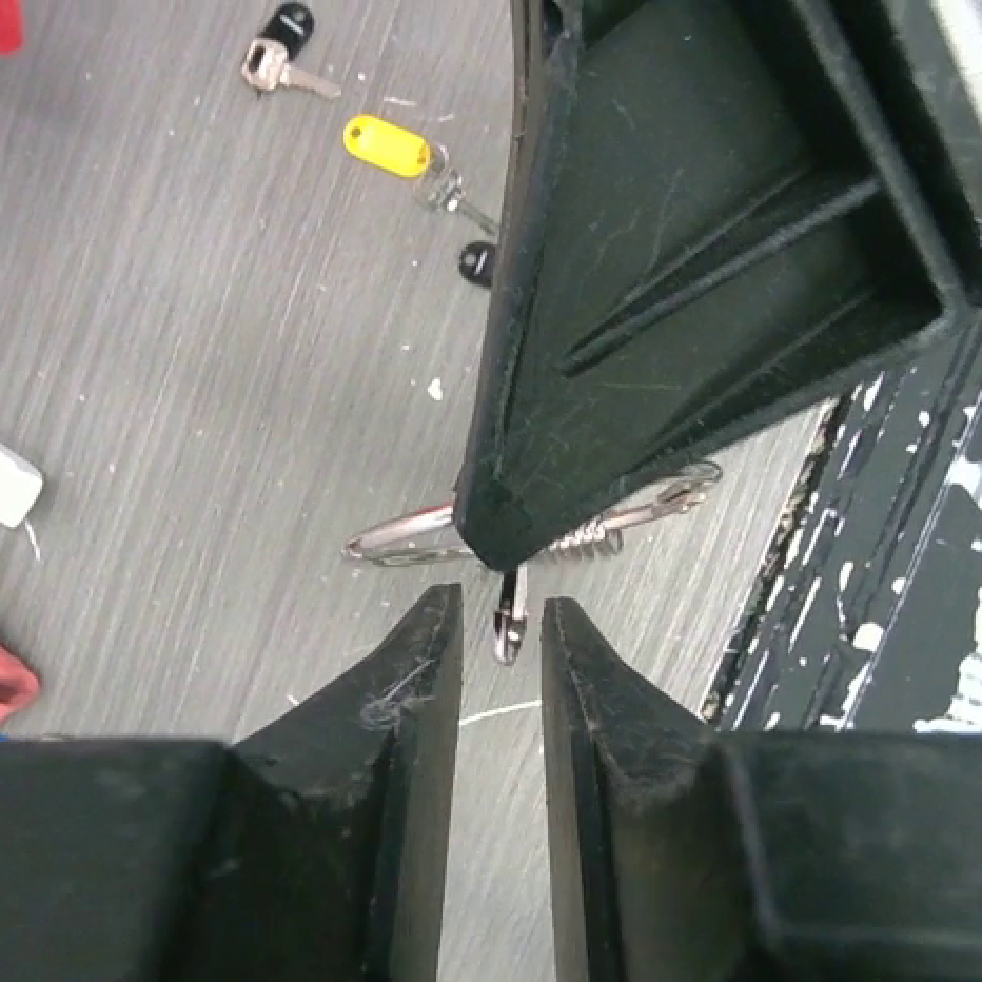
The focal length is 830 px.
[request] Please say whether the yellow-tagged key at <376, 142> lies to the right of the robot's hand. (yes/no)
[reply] no
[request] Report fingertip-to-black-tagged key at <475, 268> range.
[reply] around 0.314m
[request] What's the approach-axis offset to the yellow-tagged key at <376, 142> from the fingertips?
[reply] around 0.341m
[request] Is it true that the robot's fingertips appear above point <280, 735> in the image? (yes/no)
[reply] yes
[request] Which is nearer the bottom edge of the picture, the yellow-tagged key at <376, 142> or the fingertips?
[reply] the fingertips
